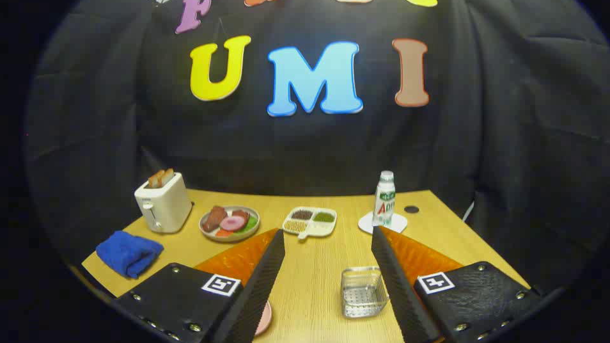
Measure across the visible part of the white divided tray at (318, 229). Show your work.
Physical size: about 16.1 cm
Edges: (282, 223), (336, 223)
Size in the image = 336 - 282 = 54 px
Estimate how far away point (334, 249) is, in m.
0.482
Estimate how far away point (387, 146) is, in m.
0.751
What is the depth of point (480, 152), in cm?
68.0
